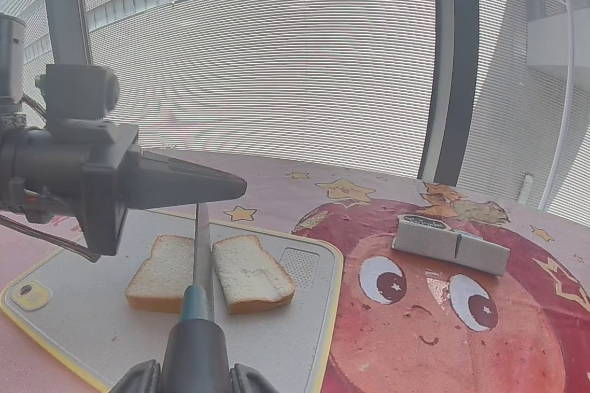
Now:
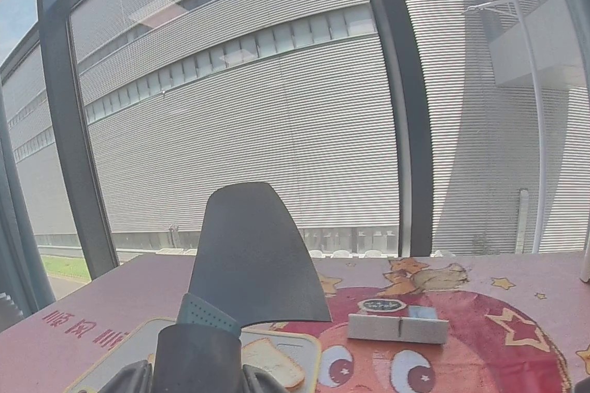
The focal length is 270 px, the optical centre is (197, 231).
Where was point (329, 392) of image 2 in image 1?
[381, 309]
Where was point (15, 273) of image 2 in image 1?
hidden
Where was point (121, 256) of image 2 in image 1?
hidden
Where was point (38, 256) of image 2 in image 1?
hidden
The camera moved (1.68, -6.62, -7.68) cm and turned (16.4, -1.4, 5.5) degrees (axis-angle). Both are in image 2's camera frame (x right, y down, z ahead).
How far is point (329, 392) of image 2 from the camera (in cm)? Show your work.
Same point in image 1: (381, 309)
Lens distortion: too large to triangulate
Depth by eye ≈ 21.9 cm
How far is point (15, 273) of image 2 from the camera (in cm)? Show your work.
Same point in image 1: hidden, so can't triangulate
Depth by eye ≈ 178.7 cm
